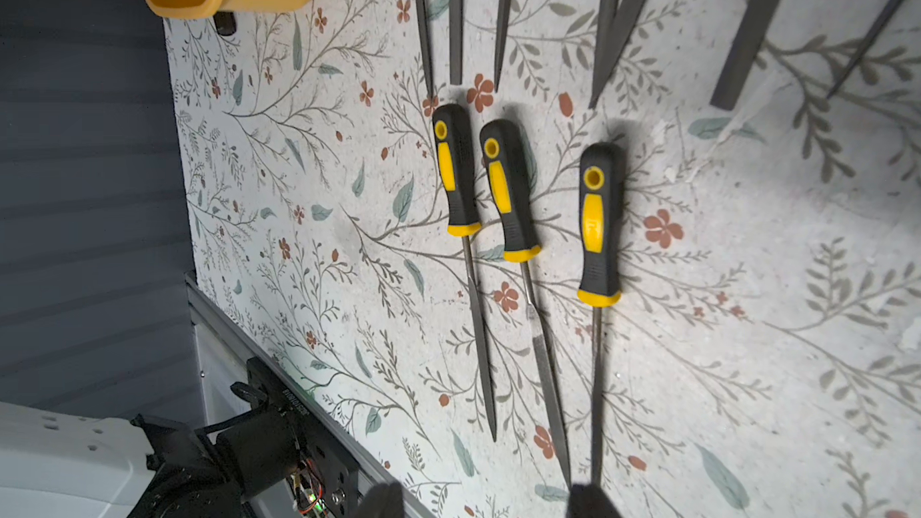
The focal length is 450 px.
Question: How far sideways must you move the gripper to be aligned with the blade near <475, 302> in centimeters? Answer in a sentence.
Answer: My estimate is 0.9 cm left.

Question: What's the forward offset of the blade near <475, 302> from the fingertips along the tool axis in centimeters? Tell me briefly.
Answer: 14.3 cm more.

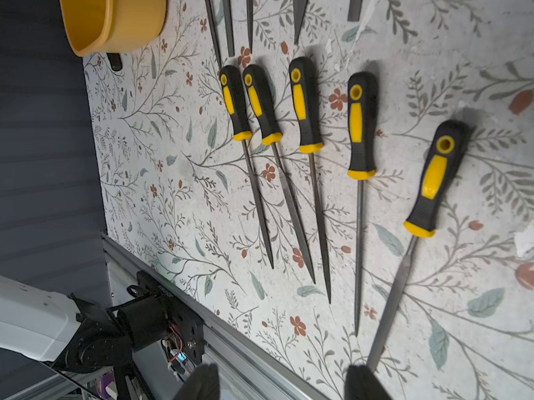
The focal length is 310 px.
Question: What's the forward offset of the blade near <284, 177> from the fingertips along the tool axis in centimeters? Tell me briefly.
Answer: 17.6 cm more.

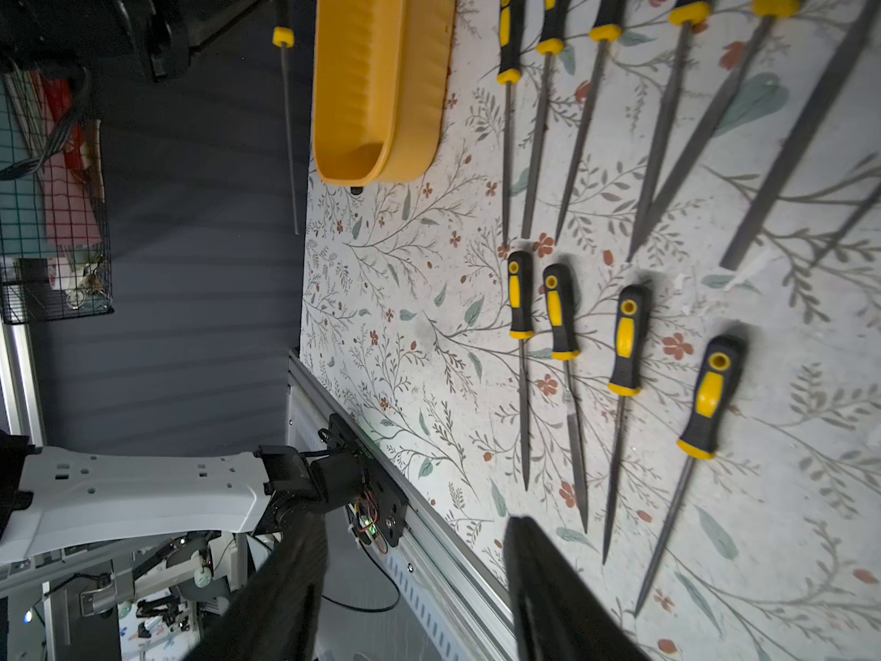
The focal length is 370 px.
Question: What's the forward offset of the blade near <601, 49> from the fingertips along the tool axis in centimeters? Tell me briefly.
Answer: 21.4 cm more.

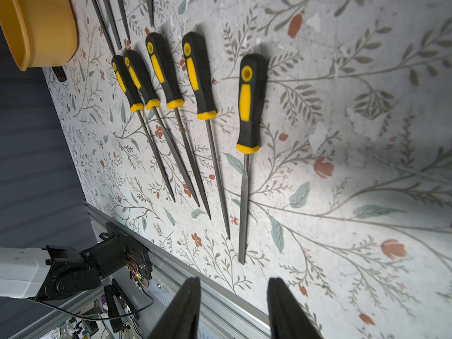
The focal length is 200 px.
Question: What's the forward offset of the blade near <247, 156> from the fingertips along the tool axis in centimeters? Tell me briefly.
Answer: 8.3 cm more.

